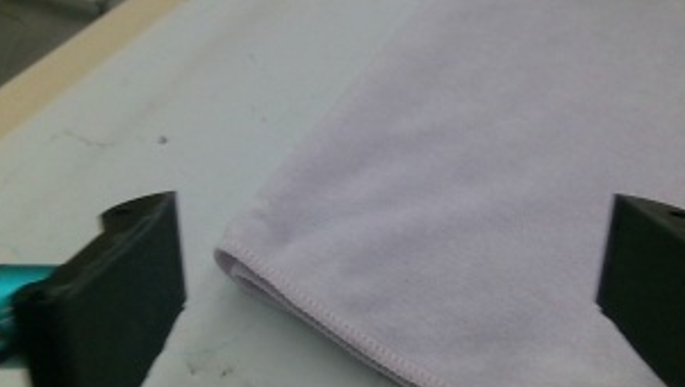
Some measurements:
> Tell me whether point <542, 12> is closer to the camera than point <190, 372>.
no
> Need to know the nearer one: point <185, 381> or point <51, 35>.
point <185, 381>
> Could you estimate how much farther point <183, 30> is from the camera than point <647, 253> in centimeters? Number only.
26.3
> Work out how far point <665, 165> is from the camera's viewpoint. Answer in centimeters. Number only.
23.7
